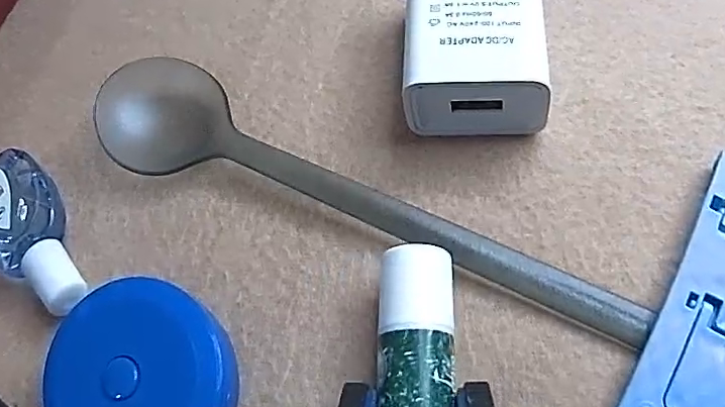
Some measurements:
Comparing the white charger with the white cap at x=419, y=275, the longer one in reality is the white charger.
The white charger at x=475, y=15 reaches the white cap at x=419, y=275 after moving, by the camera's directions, 0.014 m to the left, 0.062 m down and 0.017 m back.
